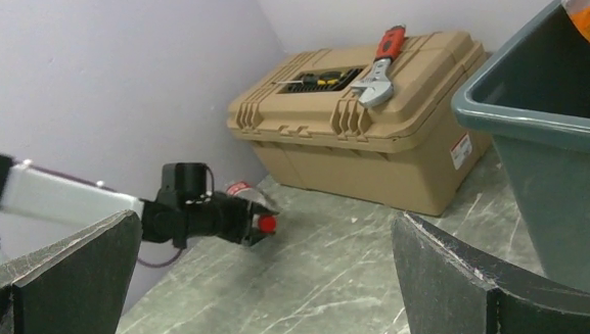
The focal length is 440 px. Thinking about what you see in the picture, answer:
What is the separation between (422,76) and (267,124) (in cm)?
29.5

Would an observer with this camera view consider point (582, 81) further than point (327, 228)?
No

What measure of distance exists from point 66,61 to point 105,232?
0.780 meters

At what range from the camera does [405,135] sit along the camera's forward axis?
579 millimetres

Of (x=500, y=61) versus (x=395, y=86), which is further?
(x=395, y=86)

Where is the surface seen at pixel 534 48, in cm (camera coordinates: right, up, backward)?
(15.6, 7.7, -29.1)

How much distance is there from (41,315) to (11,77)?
79.6cm

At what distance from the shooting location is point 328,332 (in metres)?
0.609

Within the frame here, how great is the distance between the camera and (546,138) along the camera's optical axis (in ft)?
0.709

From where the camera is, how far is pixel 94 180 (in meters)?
0.833

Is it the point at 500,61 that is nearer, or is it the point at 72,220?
the point at 500,61

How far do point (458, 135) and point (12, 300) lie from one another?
0.672 meters

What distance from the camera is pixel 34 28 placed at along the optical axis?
2.449ft

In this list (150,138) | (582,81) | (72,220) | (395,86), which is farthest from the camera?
(150,138)

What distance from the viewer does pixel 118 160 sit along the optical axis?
0.856 metres

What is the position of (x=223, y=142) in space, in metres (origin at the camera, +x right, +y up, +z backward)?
(-0.161, 0.055, -0.993)

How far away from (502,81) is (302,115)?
457 millimetres

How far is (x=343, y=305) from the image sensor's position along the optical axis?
635 millimetres

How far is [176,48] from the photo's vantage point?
35.68 inches

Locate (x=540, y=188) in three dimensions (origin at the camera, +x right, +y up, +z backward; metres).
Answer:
(0.141, -0.012, -0.258)

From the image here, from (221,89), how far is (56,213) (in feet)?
1.711

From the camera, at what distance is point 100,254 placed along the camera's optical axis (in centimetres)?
11.7

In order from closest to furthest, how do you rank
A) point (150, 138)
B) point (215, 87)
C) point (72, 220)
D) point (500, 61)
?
point (500, 61) < point (72, 220) < point (150, 138) < point (215, 87)
